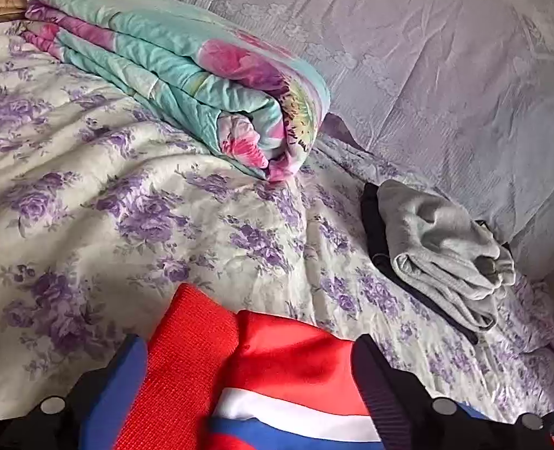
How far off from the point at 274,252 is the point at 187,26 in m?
0.279

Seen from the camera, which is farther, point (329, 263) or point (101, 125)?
point (329, 263)

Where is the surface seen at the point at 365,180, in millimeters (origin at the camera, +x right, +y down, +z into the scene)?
(177, -90, 646)

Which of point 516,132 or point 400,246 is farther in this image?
point 516,132

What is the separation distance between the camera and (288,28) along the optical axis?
63.5cm

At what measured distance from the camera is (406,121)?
697 millimetres

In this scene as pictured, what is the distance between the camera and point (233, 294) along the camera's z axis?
192mm

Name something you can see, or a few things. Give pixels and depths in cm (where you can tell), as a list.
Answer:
- pale lace-covered headboard [441, 36]
- folded grey garment [441, 247]: 43.3 cm

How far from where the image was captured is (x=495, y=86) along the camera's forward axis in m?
0.608

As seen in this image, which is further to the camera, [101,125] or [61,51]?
[61,51]

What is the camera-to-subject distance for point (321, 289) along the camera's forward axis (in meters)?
0.285

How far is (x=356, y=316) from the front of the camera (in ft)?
0.958

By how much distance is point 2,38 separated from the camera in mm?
236

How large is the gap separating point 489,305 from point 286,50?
58.2cm

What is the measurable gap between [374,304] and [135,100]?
0.346m

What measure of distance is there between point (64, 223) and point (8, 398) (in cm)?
10.3

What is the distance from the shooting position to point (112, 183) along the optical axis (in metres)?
0.208

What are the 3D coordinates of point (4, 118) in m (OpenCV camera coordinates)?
(-0.199, -0.087, 0.176)
